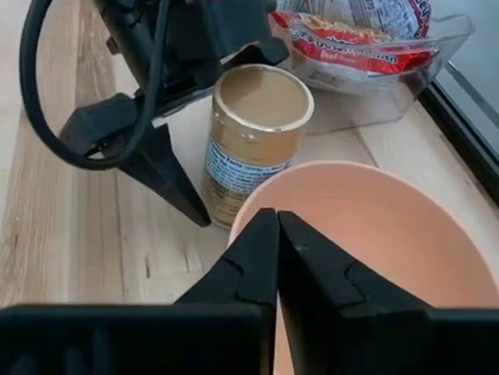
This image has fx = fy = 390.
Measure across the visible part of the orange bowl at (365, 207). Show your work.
True size ~ 13.6 cm
Opposite edges: (254, 190), (483, 261)
Size in the image = sqrt((483 - 254)**2 + (261 - 190)**2) = 240 px
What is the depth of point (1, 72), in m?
0.363
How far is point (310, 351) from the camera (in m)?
0.071
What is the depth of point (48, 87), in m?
0.361
